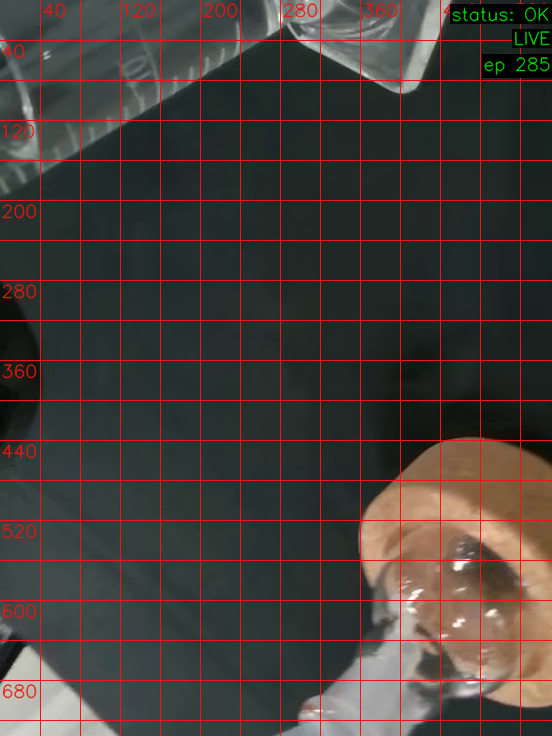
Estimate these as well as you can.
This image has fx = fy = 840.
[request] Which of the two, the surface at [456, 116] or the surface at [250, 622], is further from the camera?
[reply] The surface at [250, 622].
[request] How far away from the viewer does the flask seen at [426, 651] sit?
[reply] About 23.4cm.
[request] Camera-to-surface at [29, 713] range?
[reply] About 279.7cm.
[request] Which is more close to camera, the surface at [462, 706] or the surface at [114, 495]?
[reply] The surface at [462, 706].
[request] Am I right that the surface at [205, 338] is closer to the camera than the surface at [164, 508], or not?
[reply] Yes.
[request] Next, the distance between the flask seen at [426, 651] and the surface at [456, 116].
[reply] About 14.5cm.
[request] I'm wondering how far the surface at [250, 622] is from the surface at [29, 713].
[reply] About 269.5cm.
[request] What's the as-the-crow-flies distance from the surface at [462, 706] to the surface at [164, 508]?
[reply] About 17.8cm.
